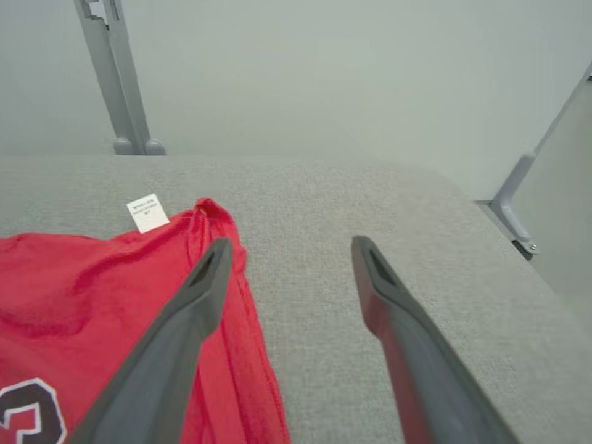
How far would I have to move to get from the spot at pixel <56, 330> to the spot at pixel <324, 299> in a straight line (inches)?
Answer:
7.3 inches.
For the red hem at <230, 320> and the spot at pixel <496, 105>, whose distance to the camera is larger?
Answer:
The spot at pixel <496, 105>.
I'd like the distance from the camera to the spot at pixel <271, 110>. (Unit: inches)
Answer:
25.1 inches.
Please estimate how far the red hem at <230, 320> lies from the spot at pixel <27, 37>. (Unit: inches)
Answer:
25.6 inches.
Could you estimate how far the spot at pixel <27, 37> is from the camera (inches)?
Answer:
19.5 inches.
